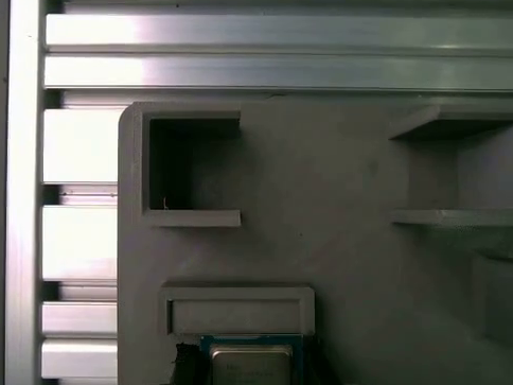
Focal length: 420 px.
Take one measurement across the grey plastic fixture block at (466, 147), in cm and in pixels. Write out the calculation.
Actual size ≈ 3.8 cm
Opposite edges: (466, 103), (468, 224)
Apparent size = √((468 − 466)² + (224 − 103)²) = 121 px
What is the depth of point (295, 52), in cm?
17.6
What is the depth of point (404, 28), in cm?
17.6
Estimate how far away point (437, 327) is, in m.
0.167
